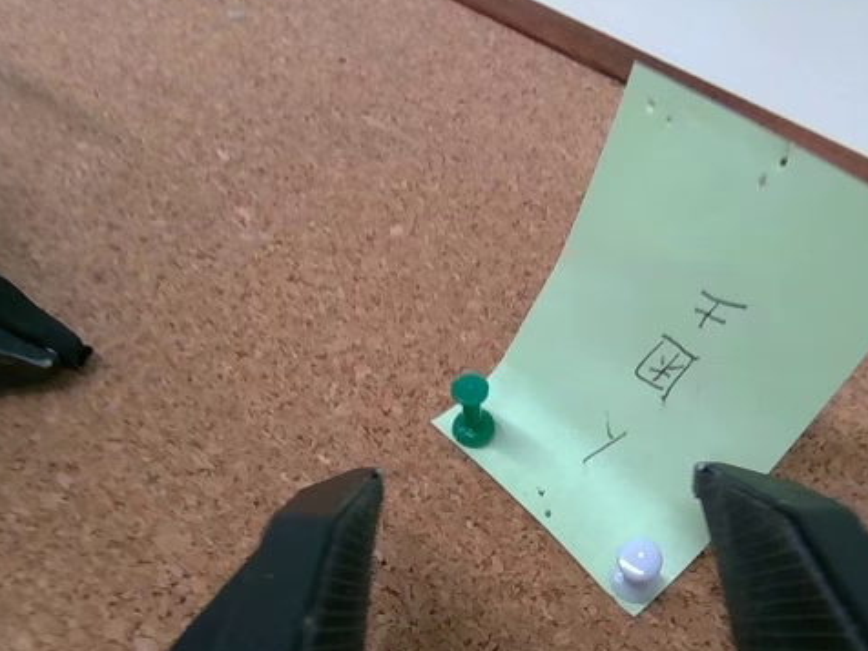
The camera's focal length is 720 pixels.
- How wide does the pale green paper note measure?
- 5 cm.
- Estimate how far from the lens the pale green paper note is.
- 11 cm.
